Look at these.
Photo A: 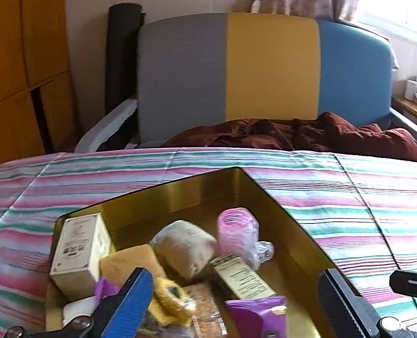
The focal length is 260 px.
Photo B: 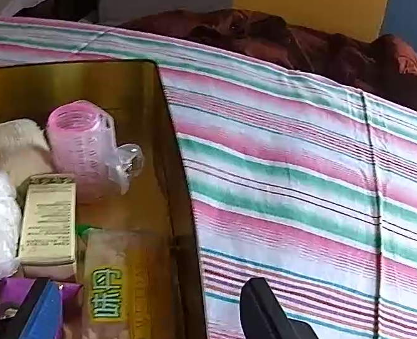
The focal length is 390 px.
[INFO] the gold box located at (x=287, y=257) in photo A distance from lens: 284mm
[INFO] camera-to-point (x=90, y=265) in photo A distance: 233mm
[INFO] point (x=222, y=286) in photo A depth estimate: 234mm
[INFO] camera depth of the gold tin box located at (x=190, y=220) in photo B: 202mm
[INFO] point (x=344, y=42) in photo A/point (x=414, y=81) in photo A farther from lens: Point (x=414, y=81) in photo A
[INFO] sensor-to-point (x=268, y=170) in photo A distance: 464mm
